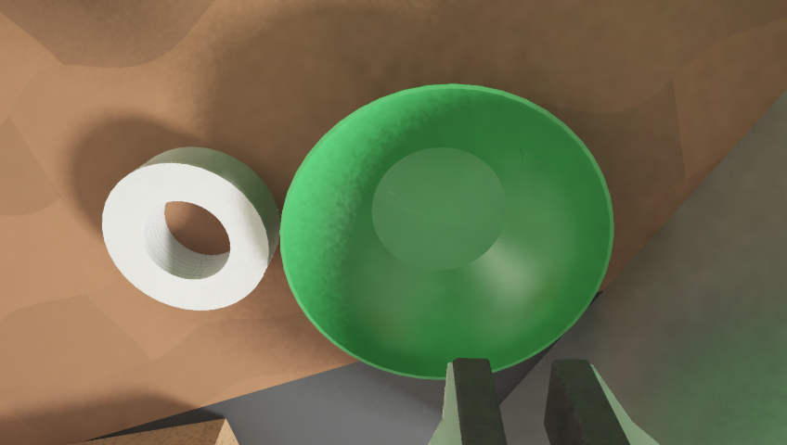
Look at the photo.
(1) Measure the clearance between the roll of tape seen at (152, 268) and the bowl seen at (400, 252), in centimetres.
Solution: 1.3
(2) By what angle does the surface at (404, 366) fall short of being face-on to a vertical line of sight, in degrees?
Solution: 81
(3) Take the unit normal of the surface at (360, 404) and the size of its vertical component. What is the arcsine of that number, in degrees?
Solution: 90
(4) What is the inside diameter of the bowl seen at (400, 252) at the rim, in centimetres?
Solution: 10.5
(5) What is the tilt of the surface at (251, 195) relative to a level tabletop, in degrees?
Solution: 89
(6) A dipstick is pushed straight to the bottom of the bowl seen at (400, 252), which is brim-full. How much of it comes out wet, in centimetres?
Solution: 3.2
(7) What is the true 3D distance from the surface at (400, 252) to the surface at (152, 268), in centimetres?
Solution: 9.3
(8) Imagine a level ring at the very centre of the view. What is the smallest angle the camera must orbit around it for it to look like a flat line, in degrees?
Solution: 65
